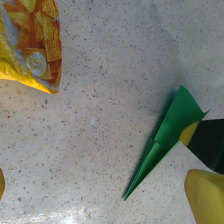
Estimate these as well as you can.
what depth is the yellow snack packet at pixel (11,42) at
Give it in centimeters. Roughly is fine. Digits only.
14
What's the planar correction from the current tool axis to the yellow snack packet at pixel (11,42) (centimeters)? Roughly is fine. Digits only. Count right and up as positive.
[-6, 6]
